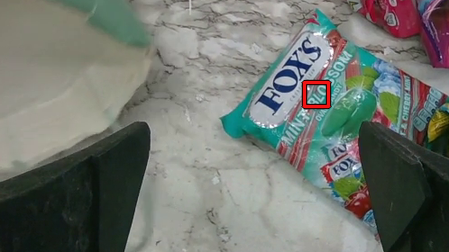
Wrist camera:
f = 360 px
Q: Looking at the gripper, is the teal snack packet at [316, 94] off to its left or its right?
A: right
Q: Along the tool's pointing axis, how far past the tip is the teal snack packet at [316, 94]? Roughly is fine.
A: 4 inches
